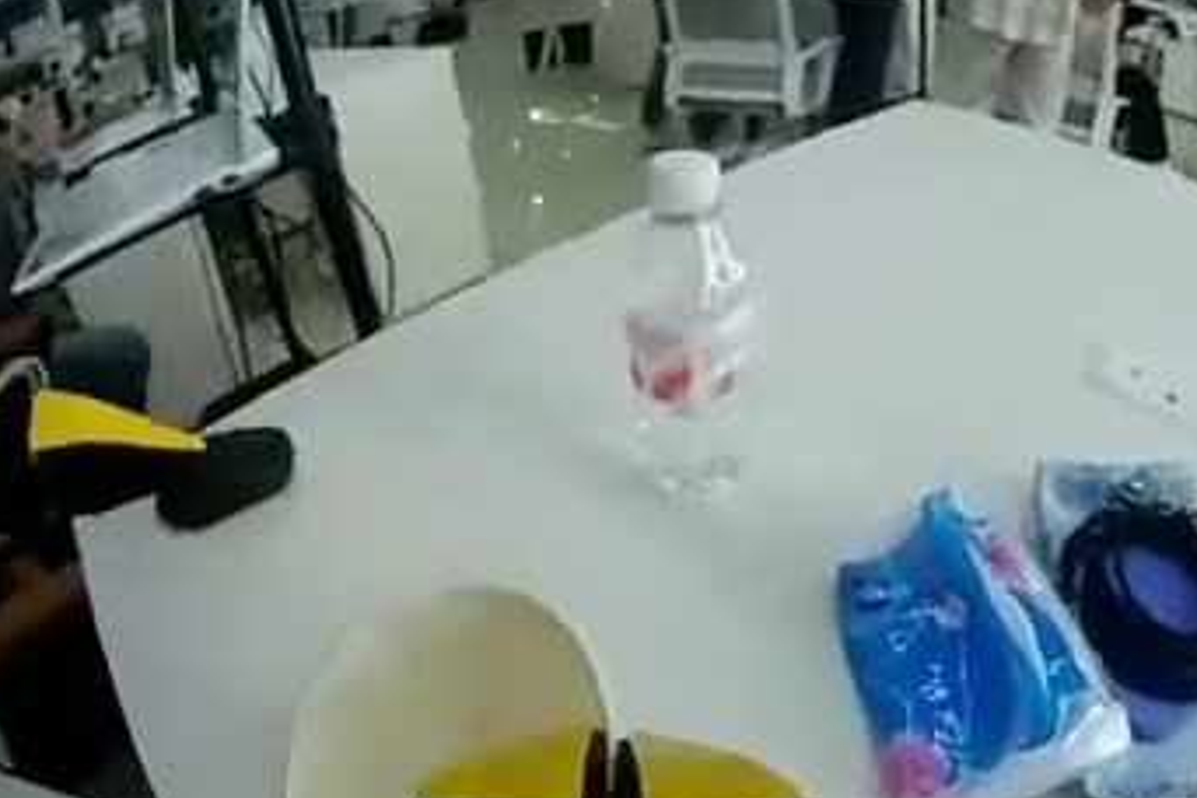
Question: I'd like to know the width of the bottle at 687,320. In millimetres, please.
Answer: Around 56 millimetres, I'd say.

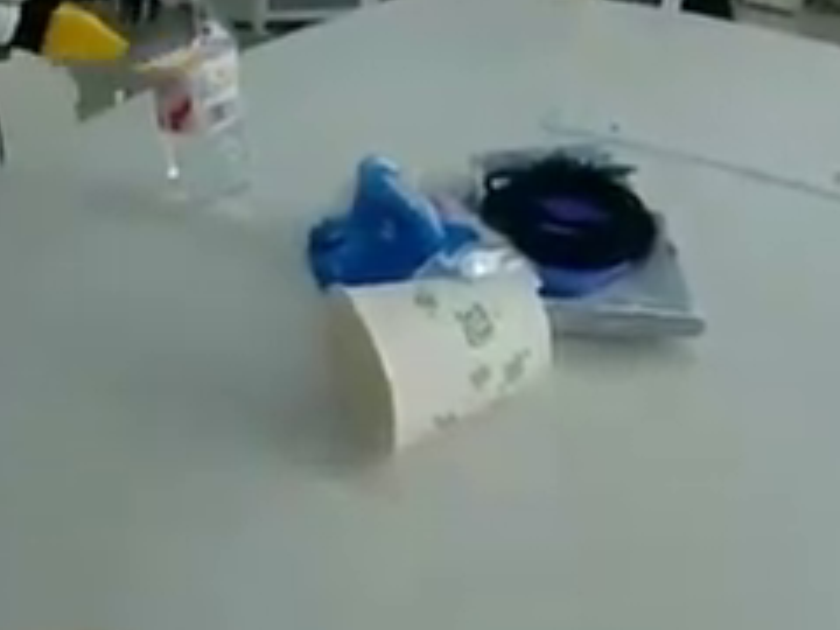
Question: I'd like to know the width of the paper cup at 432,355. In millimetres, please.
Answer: Around 59 millimetres, I'd say.

